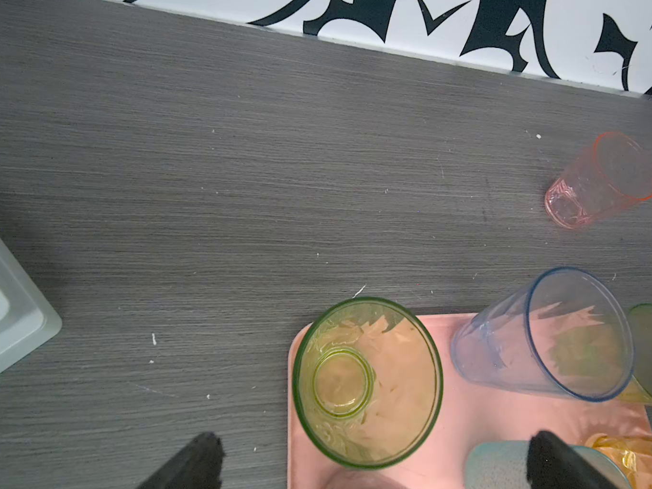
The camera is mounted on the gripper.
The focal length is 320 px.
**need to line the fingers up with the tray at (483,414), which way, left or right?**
right

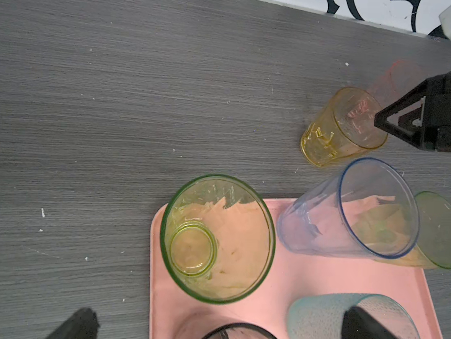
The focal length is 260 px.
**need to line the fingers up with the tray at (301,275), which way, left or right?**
right

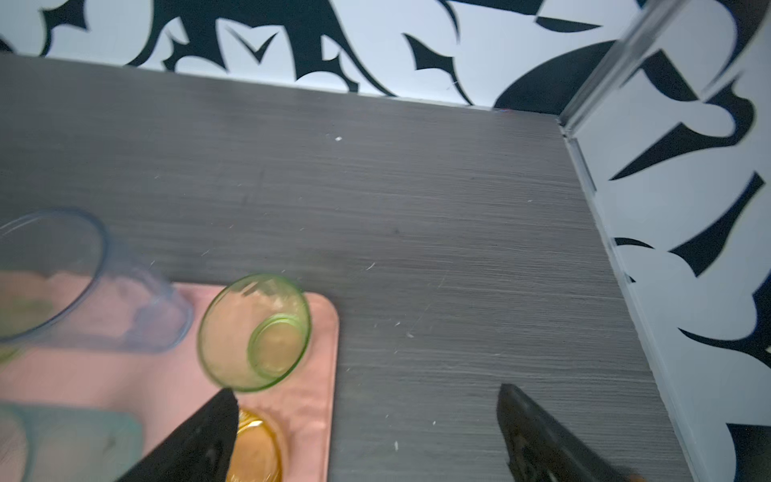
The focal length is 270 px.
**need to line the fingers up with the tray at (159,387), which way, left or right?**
left

